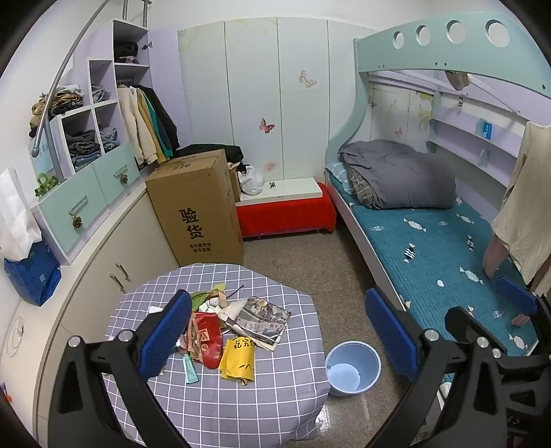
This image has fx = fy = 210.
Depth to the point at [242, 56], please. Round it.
120 centimetres
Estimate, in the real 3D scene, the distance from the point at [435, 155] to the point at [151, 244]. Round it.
210 centimetres
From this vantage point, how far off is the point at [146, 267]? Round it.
101 centimetres
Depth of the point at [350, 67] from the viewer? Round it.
127 centimetres
